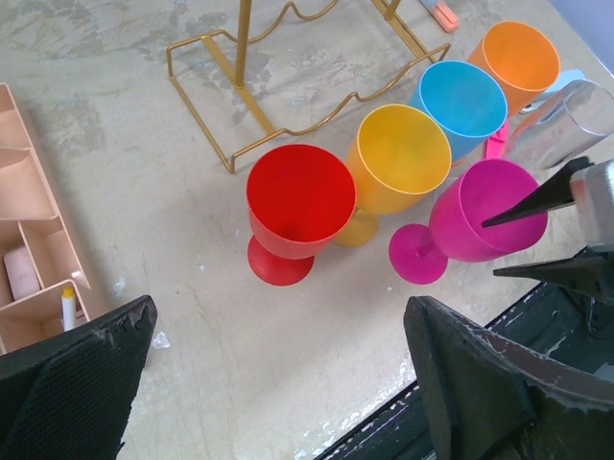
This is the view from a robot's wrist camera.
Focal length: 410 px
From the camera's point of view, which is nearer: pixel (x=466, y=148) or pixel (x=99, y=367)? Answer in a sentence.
That would be pixel (x=99, y=367).

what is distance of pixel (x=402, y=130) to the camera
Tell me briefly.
37.7 cm.

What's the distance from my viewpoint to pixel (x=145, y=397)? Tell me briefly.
About 39.7 cm.

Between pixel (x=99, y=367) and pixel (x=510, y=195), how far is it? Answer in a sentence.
My estimate is 36.3 cm.

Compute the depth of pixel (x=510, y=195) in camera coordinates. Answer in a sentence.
That's 37.2 cm.

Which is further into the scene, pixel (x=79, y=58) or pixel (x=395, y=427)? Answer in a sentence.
It's pixel (x=79, y=58).

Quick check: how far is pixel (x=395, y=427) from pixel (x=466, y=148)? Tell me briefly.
Roughly 28.9 cm.

